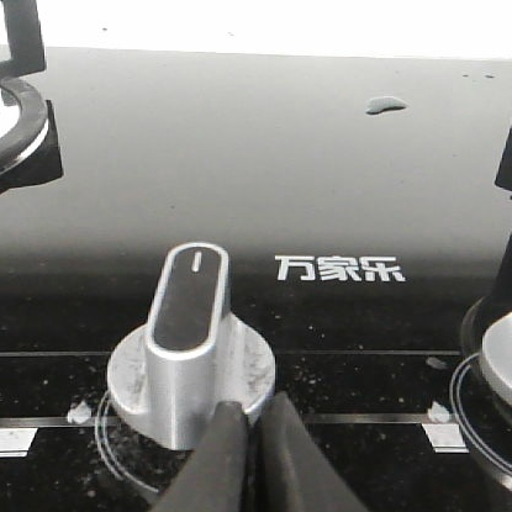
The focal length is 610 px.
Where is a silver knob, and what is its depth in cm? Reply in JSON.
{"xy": [194, 358], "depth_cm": 12.8}
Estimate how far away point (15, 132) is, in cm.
30.4
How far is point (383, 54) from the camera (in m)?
0.483
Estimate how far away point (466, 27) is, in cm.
53.9
